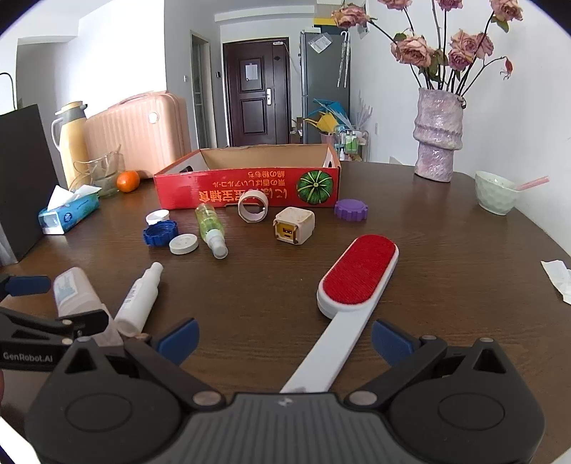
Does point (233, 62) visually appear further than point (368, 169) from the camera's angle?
Yes

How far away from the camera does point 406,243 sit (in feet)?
1.114

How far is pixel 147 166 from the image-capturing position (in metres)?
0.624

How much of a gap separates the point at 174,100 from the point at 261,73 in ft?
14.315

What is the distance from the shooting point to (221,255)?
1.013ft

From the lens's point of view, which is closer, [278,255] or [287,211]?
[278,255]

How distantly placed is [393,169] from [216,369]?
0.668m

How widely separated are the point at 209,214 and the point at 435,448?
0.363 metres

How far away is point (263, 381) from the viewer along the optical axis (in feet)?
0.607

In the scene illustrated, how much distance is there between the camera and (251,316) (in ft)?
0.793

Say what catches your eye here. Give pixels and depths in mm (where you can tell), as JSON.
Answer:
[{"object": "red lint brush", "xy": [359, 275], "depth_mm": 243}, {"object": "vase", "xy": [437, 139], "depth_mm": 524}, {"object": "tape ring", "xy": [252, 206]}, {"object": "green bowl", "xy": [494, 193], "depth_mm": 406}, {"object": "cream cube", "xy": [294, 226], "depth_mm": 327}, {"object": "red cardboard box", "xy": [250, 186], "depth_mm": 423}]

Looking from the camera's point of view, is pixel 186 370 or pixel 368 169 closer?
pixel 186 370

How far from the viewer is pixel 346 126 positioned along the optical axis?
218.4 centimetres

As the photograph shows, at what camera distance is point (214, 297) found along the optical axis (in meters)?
0.264

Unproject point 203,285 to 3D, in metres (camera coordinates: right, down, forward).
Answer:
(-0.090, 0.030, 0.281)

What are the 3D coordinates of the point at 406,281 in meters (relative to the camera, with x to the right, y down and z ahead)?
(0.134, 0.026, 0.274)

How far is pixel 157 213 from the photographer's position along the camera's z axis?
41.7 centimetres

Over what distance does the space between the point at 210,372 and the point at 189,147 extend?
705 mm
